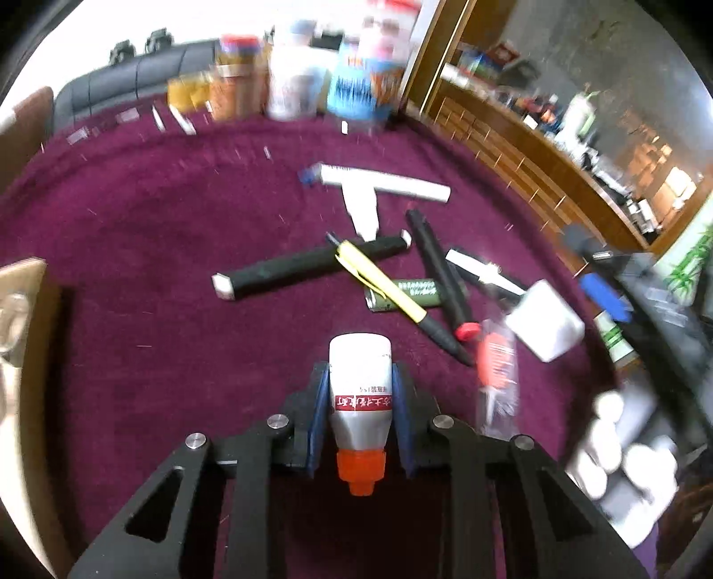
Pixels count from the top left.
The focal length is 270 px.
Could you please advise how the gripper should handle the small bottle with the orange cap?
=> Hold it gently but firmly by its sides, without squeezing hard enough to deform it.
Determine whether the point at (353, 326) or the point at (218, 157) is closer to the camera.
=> point at (353, 326)
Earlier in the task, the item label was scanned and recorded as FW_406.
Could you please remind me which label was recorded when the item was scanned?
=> The recorded label was FW_406.
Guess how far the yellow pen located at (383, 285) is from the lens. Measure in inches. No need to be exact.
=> 7
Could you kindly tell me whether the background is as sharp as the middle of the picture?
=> No, the background looks blurrier than the middle of the picture.
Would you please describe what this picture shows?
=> A black gripper holds a small white bottle with an orange tip over a dark purple cloth, with pens, markers and other small items scattered on it and several containers at the back.
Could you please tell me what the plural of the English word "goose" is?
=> The plural of "goose" is "geese".
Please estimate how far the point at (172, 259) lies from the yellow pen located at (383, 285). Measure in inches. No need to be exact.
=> 6
